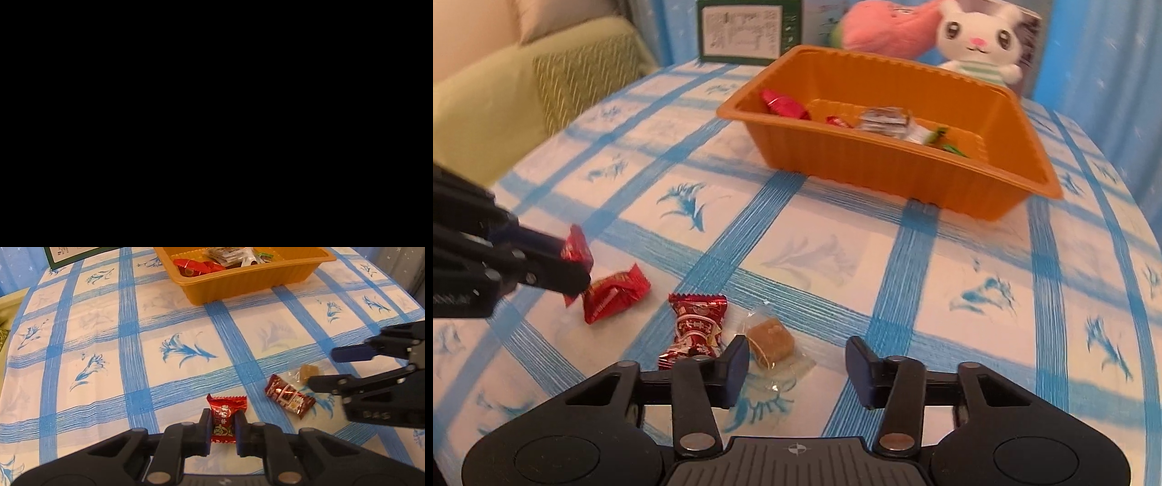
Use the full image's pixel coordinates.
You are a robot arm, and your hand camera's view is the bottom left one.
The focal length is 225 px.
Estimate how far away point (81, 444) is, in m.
0.17
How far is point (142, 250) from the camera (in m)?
0.41
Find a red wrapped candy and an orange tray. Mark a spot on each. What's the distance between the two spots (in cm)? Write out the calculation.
Red wrapped candy: pixel (222, 420), depth ~ 14.8 cm
Orange tray: pixel (290, 271), depth ~ 31.4 cm
Offset across the image ~ 20.4 cm
Depth offset = 31.4 - 14.8 = 16.6 cm
Straight-line distance = sqrt(offset across the image**2 + depth offset**2) = sqrt(20.4**2 + 16.6**2) = 26.3 cm
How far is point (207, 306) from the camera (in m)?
0.30
